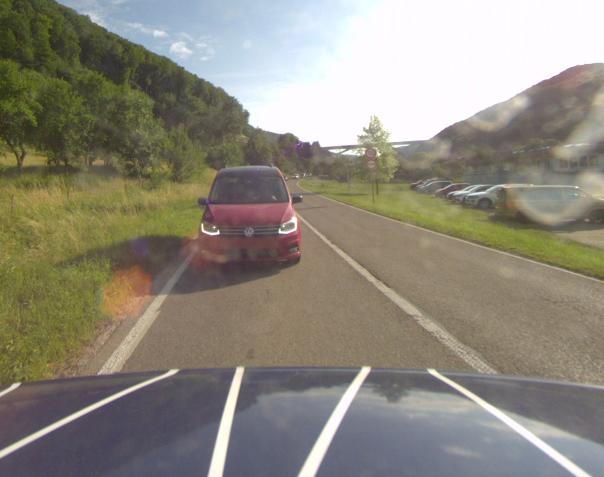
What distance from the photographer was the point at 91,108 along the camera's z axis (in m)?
24.1

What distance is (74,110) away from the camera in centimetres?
2089

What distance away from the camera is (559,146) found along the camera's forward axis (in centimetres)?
5100

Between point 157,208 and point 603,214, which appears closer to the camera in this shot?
point 157,208

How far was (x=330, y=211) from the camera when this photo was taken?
17.6 m

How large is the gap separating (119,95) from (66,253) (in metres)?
23.4

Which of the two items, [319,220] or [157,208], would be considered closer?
[319,220]

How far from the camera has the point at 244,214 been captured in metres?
6.44

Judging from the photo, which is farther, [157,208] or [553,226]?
[553,226]

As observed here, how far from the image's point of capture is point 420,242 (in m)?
9.87

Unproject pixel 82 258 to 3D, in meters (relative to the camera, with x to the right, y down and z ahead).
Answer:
(-4.61, 0.46, 7.32)

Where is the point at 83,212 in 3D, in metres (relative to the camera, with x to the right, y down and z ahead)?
(-8.65, -0.95, 13.52)

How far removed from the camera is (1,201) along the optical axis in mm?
13579

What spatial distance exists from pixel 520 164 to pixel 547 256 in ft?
204

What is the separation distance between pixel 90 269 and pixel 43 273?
2.35ft

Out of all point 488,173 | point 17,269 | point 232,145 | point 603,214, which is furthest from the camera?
point 488,173

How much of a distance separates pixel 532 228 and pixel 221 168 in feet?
156

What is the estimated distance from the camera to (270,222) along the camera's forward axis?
633 cm

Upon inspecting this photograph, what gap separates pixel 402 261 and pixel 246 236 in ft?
11.1

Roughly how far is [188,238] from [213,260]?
434cm

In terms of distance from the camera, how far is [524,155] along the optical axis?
192 ft

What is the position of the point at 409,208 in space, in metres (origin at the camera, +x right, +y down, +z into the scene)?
(5.78, -1.79, 22.25)

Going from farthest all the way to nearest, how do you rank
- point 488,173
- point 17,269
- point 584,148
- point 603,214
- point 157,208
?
point 488,173, point 584,148, point 603,214, point 157,208, point 17,269
